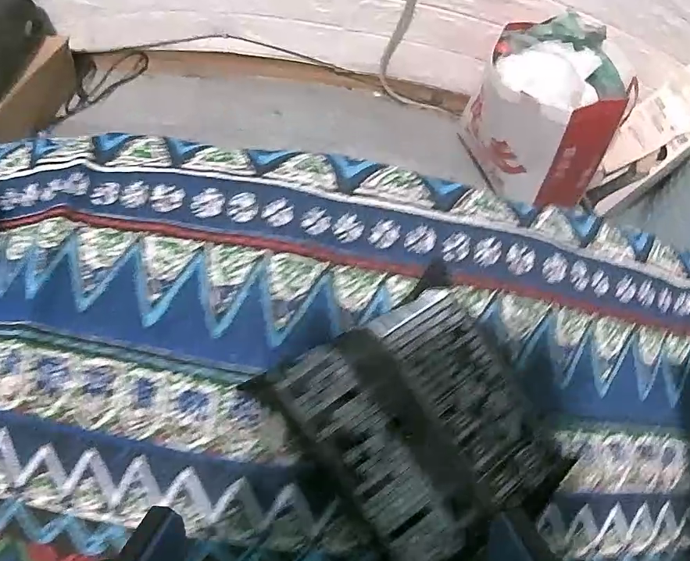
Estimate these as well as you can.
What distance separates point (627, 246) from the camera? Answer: Maybe 7.9 in.
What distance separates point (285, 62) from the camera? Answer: Maybe 29.3 in.
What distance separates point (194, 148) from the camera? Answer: Maybe 7.3 in.
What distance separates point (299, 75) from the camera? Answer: Maybe 29.9 in.
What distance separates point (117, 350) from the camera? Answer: Maybe 6.2 in.
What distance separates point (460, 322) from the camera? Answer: Maybe 6.2 in.
